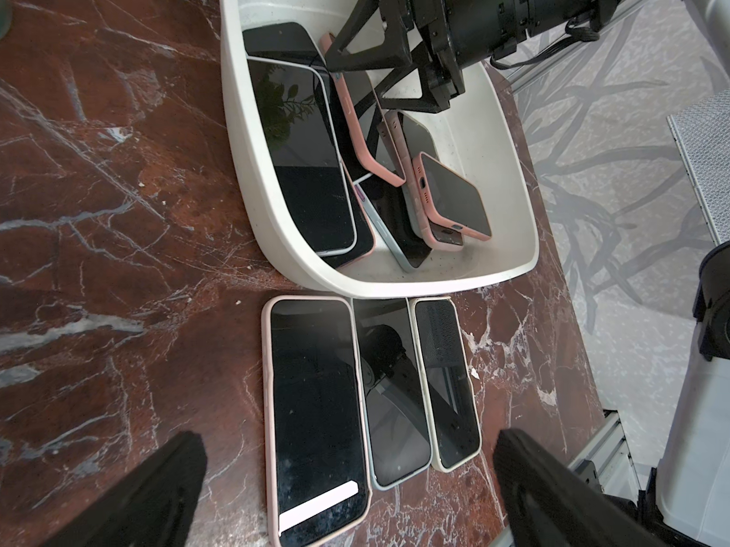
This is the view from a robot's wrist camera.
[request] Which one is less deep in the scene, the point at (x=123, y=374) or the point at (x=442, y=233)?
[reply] The point at (x=123, y=374).
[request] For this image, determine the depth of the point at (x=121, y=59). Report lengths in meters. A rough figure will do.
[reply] 0.20 m.
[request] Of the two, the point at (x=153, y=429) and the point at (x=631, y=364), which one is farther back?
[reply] The point at (x=631, y=364).
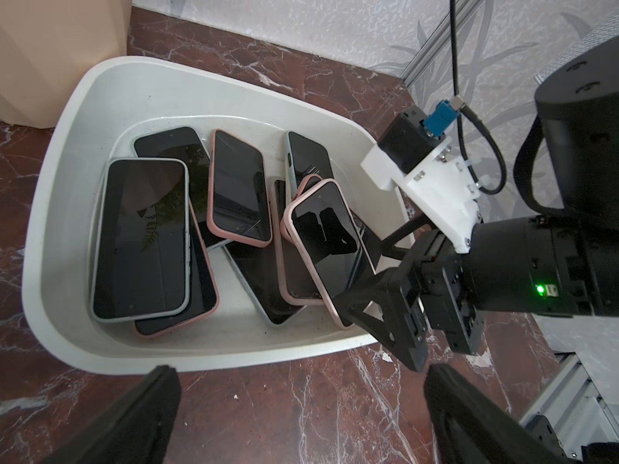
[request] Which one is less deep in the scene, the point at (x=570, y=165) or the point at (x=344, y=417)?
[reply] The point at (x=570, y=165).
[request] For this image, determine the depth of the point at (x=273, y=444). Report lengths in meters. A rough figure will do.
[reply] 0.24 m.
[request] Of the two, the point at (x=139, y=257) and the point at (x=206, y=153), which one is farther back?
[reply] The point at (x=206, y=153).
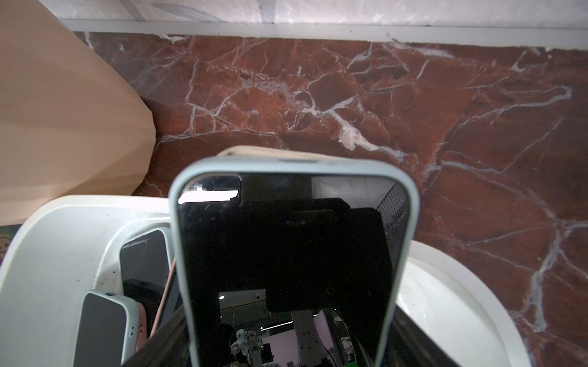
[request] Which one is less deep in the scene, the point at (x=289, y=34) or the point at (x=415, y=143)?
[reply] The point at (x=415, y=143).
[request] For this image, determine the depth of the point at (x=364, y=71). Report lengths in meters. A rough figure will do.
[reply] 0.21 m.
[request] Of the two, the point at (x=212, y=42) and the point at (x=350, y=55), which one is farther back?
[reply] The point at (x=212, y=42).
